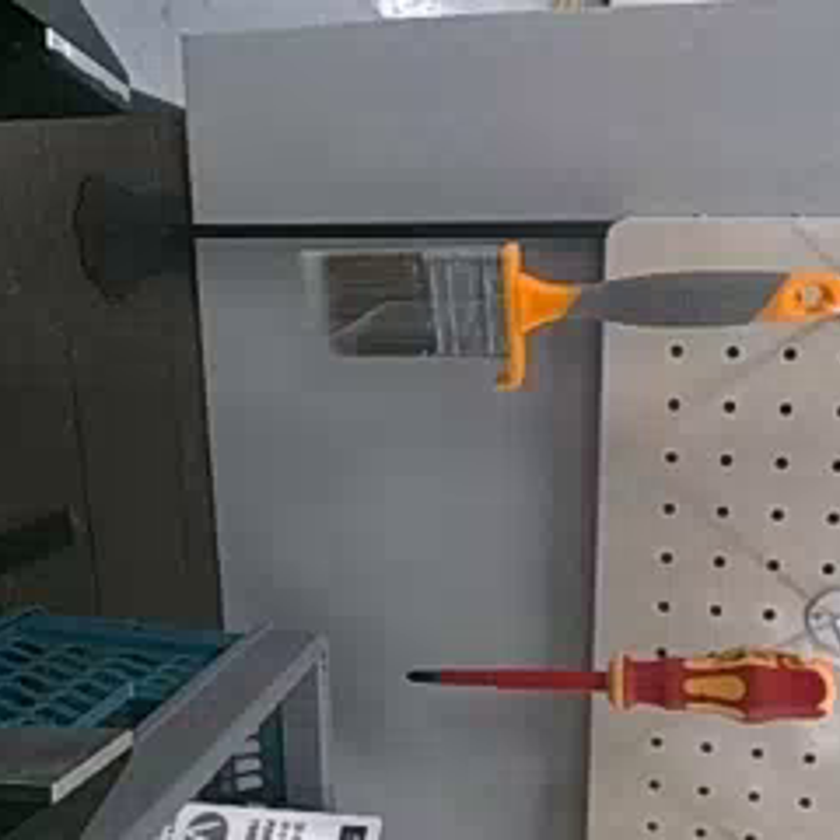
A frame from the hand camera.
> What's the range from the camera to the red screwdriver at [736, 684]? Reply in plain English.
The z-distance from the camera to the red screwdriver at [736, 684] is 34.5 cm.
